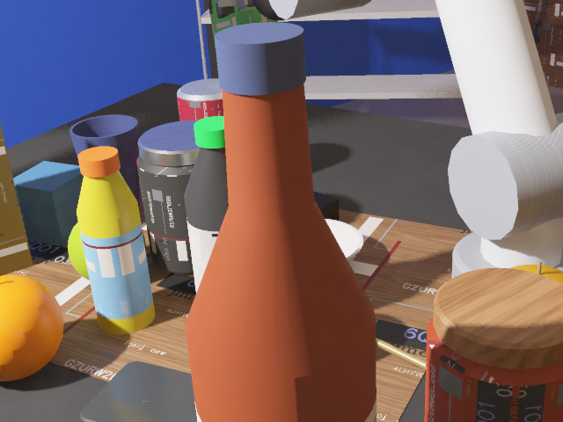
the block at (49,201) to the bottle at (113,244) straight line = 189 millimeters
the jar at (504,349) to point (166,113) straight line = 846 millimeters
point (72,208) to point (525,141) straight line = 442 millimeters
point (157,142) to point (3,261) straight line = 192 millimeters
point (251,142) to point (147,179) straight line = 427 millimeters
